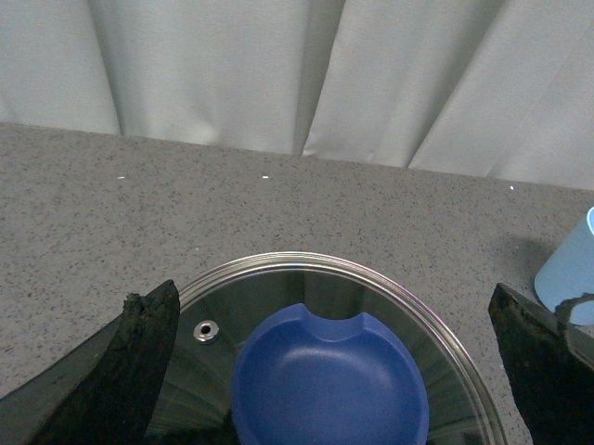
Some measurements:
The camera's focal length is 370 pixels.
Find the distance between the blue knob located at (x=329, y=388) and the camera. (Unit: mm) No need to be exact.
110

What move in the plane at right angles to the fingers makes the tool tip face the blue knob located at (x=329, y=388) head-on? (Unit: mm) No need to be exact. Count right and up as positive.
[-1, -30]

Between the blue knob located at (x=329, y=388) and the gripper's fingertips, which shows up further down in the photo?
the blue knob located at (x=329, y=388)

